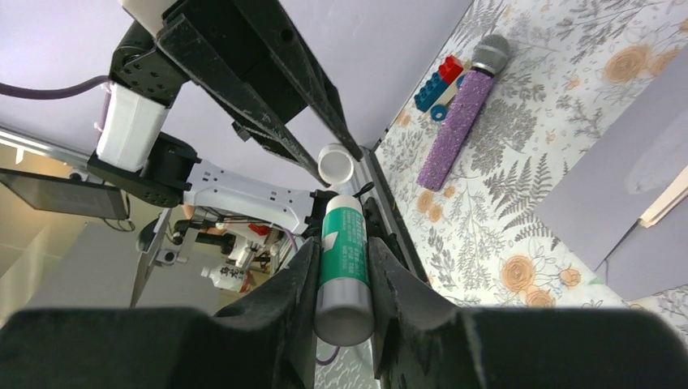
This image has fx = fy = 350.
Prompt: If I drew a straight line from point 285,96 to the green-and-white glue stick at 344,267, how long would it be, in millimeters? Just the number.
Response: 165

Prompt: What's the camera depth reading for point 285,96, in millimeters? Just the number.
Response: 248

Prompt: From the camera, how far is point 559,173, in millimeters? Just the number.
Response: 373

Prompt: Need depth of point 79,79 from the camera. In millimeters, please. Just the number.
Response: 684

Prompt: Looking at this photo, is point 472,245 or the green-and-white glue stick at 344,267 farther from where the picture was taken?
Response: point 472,245

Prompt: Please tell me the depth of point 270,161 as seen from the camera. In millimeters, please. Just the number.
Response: 881

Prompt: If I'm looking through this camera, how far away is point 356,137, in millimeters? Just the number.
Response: 888

